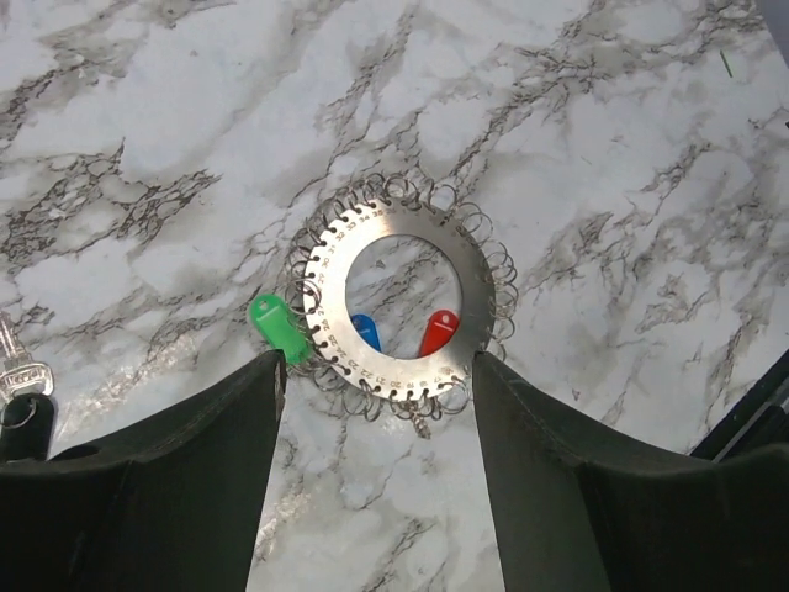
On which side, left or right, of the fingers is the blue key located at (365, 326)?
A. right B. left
B.
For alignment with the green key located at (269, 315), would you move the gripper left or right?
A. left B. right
A.
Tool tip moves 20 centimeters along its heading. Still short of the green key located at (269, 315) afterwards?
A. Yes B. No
B.
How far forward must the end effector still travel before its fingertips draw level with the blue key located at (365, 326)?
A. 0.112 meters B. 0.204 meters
A.
